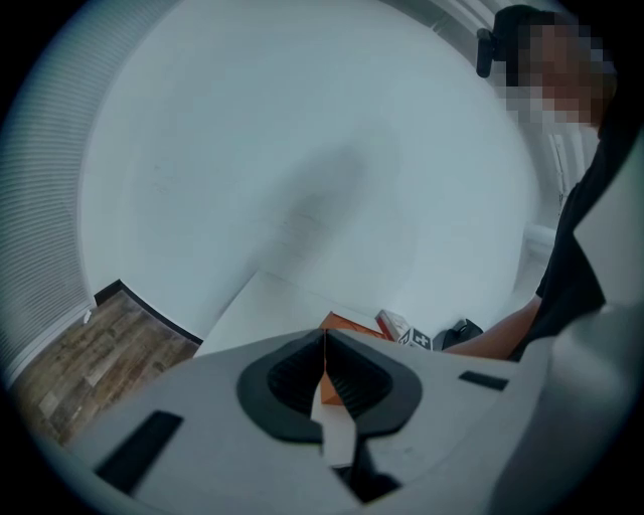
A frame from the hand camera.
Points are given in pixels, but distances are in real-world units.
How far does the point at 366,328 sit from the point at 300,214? 19in
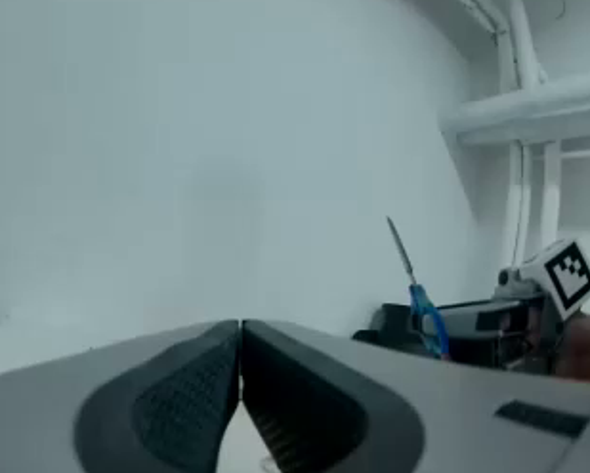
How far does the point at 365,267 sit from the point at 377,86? 32in
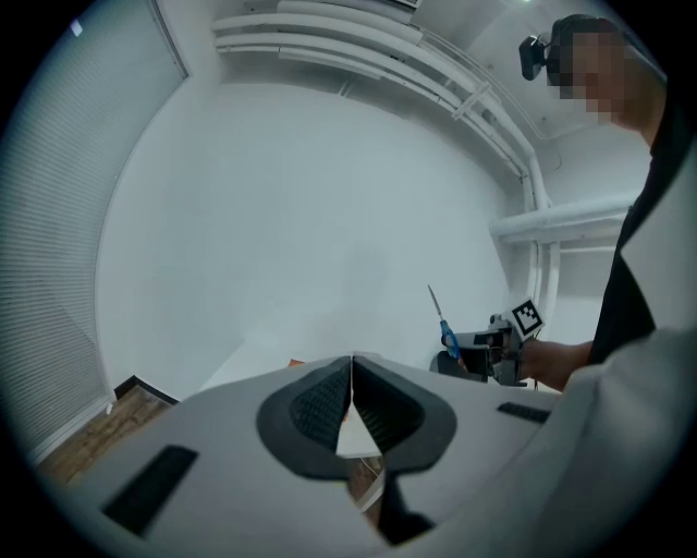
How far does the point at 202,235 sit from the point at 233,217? 8in
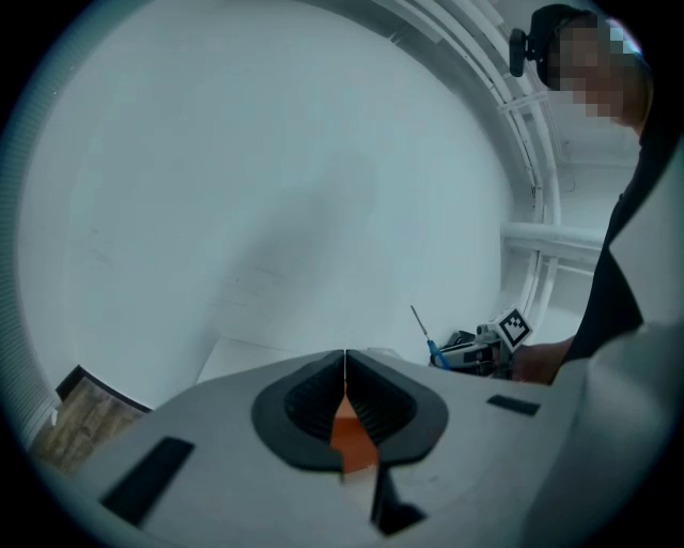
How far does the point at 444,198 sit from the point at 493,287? 45in
